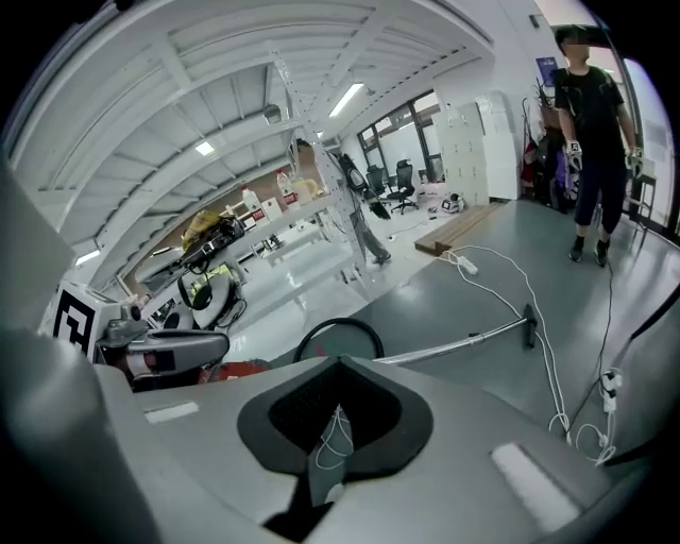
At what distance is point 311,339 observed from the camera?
1.020 metres

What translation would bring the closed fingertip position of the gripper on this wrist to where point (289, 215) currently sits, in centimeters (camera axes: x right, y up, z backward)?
(-23.9, 34.2, -62.5)

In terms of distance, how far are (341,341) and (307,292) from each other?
945mm

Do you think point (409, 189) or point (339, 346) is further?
point (409, 189)

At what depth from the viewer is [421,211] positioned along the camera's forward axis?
3.166m

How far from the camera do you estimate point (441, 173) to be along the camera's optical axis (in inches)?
128.34

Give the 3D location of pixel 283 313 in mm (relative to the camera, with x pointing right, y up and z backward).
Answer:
(-592, -408, -1588)

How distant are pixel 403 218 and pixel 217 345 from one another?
11.852 ft

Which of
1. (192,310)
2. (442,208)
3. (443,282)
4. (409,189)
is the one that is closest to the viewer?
(192,310)

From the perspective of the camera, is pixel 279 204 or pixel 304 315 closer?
pixel 304 315

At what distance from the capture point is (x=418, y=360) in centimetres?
45.3

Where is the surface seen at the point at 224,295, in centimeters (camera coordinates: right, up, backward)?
(-70.1, -12.9, -84.8)

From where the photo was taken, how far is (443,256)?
1211 mm

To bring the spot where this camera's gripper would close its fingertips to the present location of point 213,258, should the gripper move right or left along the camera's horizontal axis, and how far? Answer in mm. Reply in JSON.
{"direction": "left", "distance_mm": 597}

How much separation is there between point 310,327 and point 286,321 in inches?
13.31

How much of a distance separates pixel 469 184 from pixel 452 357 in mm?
3250

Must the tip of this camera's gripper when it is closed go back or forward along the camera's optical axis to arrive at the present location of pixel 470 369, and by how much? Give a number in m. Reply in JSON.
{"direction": "forward", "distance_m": 0.421}

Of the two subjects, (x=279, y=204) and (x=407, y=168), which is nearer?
(x=407, y=168)

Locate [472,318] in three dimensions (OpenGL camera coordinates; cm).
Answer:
(71.6, -23.6, -70.9)

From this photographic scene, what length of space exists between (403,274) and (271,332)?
4.905ft

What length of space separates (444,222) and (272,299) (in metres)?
2.847

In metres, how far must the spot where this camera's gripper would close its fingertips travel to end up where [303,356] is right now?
0.963

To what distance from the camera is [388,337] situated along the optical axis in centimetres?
84.0

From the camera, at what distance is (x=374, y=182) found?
4289mm

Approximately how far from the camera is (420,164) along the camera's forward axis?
11.787 ft

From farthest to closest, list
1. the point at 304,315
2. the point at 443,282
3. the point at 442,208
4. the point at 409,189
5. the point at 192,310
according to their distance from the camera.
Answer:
the point at 409,189, the point at 442,208, the point at 304,315, the point at 443,282, the point at 192,310

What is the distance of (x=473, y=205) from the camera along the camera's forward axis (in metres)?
2.398
